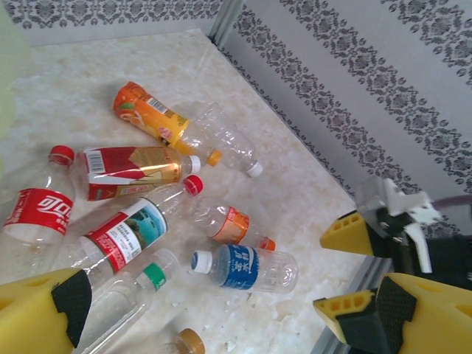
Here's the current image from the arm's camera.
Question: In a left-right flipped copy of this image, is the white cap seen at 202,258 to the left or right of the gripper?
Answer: right

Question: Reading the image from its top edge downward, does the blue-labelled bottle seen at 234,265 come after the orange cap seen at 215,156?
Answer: yes

